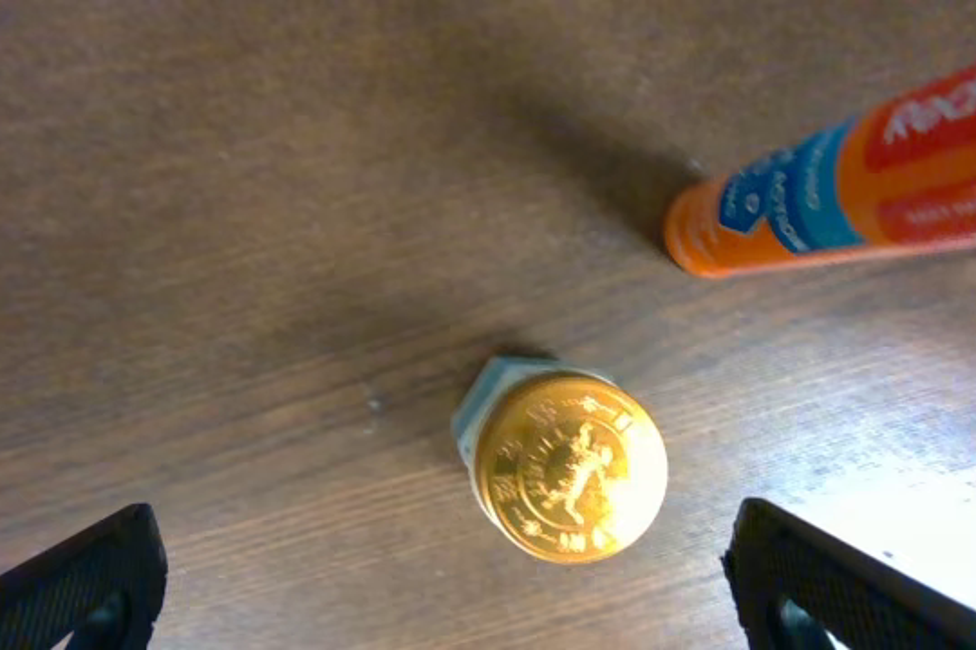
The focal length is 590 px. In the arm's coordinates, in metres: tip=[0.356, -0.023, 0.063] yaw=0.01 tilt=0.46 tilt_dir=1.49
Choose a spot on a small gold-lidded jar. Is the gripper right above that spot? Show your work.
Small gold-lidded jar: at (561, 443)
Spot straight below the gripper: (437, 445)
Error right in the image ≈ 0.024 m
Error up in the image ≈ 0.011 m
Image right, in the arm's axes = (cos(yaw), sin(yaw)) = (cos(0.01), sin(0.01)) = (1.000, 0.010)
Image up, in the arm's axes = (-sin(yaw), cos(yaw)) = (-0.010, 1.000)
Move = error right · image right + error up · image up = 0.024 · (1.000, 0.010) + 0.011 · (-0.010, 1.000) = (0.024, 0.011) m
Target = tip + move = (0.356, -0.023) + (0.024, 0.011) = (0.380, -0.012) m
Distance to move = √(0.024² + 0.011²) = 0.026 m
Lined up (within 0.02 m)? 0.026 ≥ 0.02, so no
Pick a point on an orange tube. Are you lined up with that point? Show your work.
Orange tube: at (902, 183)
Spot straight below the gripper: (437, 445)
Error right in the image ≈ 0.070 m
Error up in the image ≈ 0.057 m
Image right, in the arm's axes = (cos(yaw), sin(yaw)) = (cos(0.01), sin(0.01)) = (1.000, 0.010)
Image up, in the arm's axes = (-sin(yaw), cos(yaw)) = (-0.010, 1.000)
Move = error right · image right + error up · image up = 0.070 · (1.000, 0.010) + 0.057 · (-0.010, 1.000) = (0.069, 0.058) m
Target = tip + move = (0.356, -0.023) + (0.069, 0.058) = (0.425, 0.035) m
Distance to move = √(0.069² + 0.058²) = 0.090 m
Lined up (within 0.02 m)? 0.090 ≥ 0.02, so no
